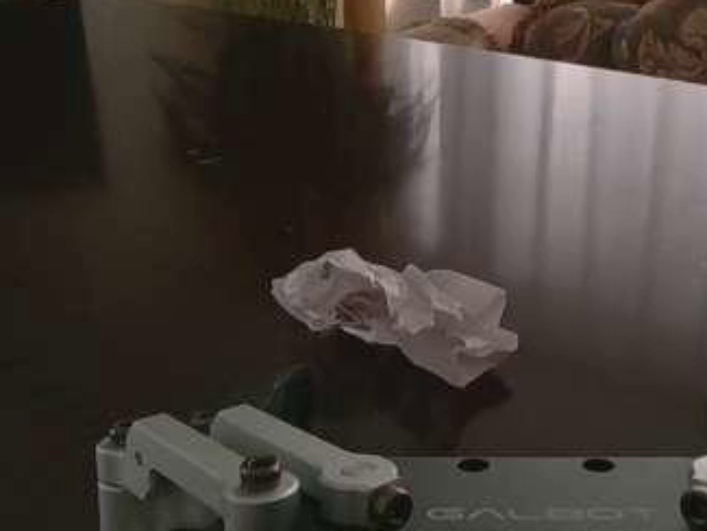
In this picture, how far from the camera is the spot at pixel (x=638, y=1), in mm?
about 1402 mm
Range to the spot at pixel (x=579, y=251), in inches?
about 11 in
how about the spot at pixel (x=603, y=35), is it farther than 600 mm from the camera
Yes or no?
yes
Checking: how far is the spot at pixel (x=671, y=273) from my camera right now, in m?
about 0.27 m
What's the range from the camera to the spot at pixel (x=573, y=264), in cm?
about 28 cm
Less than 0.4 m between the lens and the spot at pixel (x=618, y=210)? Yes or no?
yes
